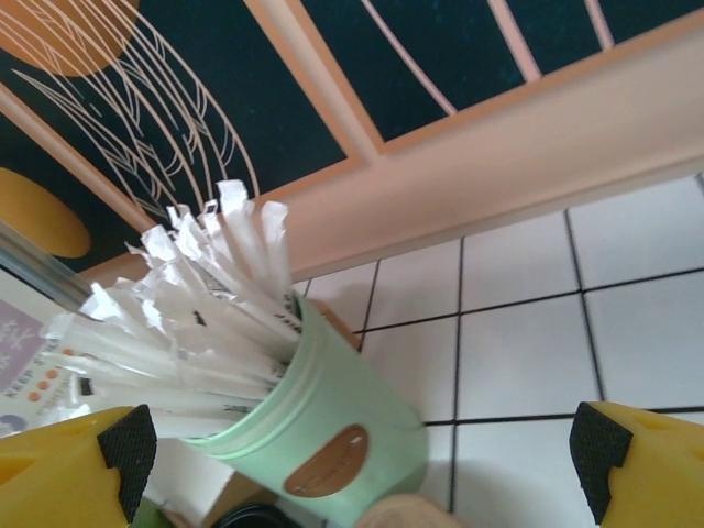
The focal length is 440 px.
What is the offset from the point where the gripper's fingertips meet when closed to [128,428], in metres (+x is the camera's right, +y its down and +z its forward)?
(-0.046, -0.003, -0.009)

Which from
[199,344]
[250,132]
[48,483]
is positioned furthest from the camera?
[250,132]

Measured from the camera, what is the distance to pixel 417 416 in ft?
1.09

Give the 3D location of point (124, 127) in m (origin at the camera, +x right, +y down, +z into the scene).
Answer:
(-0.255, -0.159, 0.484)

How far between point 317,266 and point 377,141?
196 mm

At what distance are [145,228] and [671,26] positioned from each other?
61.4 centimetres

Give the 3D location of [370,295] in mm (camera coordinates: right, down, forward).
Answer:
(20, 29, 469)

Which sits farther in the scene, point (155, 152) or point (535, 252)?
point (155, 152)

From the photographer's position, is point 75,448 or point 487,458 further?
point 487,458

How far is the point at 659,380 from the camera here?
0.878ft

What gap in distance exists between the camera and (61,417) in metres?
0.18

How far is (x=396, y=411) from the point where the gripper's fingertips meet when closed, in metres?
0.21

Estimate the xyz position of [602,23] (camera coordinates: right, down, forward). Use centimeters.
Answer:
(18.7, -18.3, 32.1)

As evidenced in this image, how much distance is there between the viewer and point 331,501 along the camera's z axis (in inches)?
10.66

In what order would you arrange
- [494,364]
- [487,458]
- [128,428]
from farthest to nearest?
[494,364], [487,458], [128,428]

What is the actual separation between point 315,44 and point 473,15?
133 mm

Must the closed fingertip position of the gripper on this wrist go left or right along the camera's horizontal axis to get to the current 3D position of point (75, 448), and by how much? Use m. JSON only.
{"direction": "left", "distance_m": 0.048}

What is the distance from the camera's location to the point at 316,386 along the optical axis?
23.9 cm

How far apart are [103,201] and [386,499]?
0.54m

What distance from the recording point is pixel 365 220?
20.06 inches

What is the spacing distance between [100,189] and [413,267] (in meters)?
0.42

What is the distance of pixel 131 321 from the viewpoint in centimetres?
25.1

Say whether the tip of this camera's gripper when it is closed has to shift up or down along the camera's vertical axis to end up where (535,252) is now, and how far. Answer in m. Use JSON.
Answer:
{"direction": "up", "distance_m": 0.049}

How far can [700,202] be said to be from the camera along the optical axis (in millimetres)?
332

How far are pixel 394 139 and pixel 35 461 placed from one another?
402 millimetres

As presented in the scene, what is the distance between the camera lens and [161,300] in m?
0.17

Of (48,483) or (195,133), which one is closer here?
(48,483)
